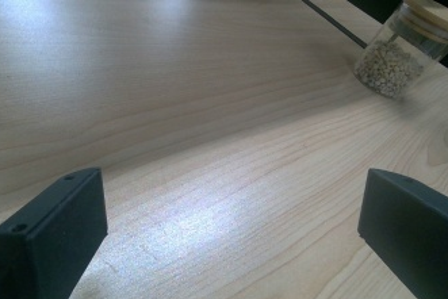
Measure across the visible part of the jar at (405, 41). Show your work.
Actual span: about 4.8 cm
Edge pixels: (386, 20), (428, 67)
Span in the image = sqrt((428 - 386)^2 + (67 - 20)^2) = 63 px
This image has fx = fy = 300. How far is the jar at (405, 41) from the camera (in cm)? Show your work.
Distance from the camera = focal length * actual span / span in the image = 300 * 4.8 / 63 = 22.9 cm
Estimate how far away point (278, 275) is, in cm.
10.6
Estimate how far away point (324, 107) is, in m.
0.197
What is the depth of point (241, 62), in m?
0.205
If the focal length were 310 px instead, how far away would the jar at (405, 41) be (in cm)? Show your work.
Distance from the camera = focal length * actual span / span in the image = 310 * 4.8 / 63 = 23.6 cm
